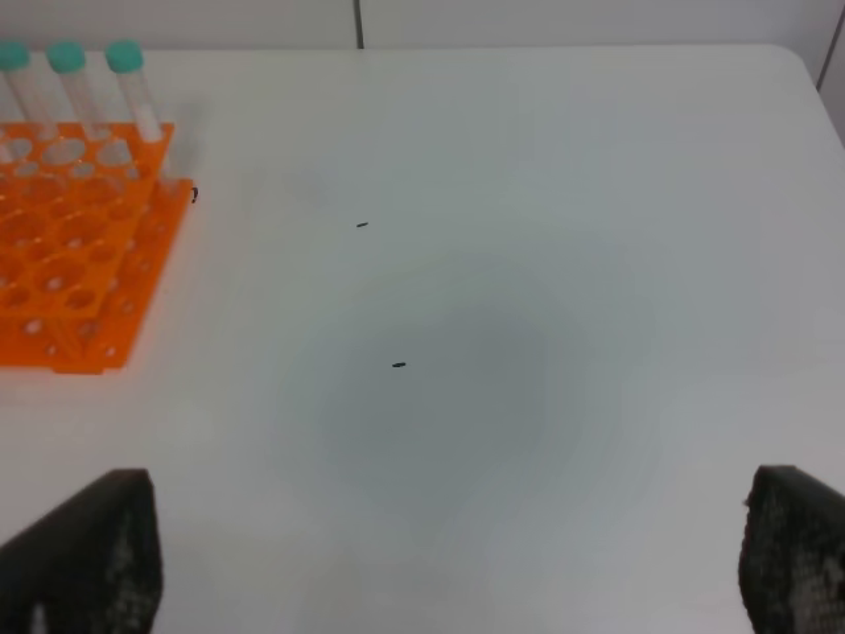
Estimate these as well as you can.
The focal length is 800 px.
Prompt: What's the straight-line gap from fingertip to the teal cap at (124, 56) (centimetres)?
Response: 44.9 centimetres

